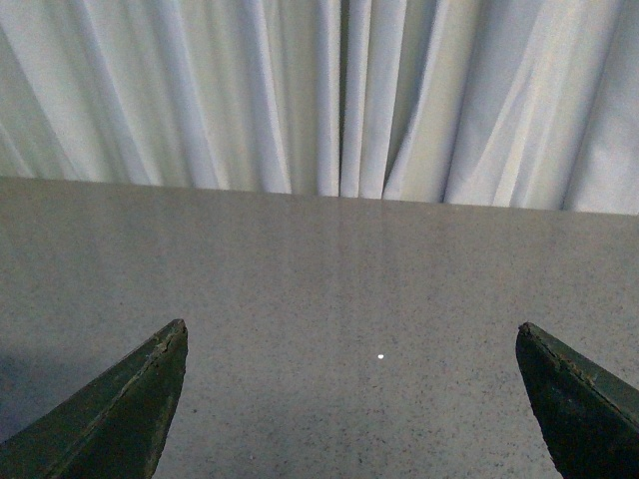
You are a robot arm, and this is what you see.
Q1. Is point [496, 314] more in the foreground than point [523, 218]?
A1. Yes.

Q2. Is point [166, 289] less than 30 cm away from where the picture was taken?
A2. No.

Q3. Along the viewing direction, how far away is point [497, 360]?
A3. 38.7 cm or so.

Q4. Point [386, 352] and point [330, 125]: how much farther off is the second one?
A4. 22.5 cm behind.

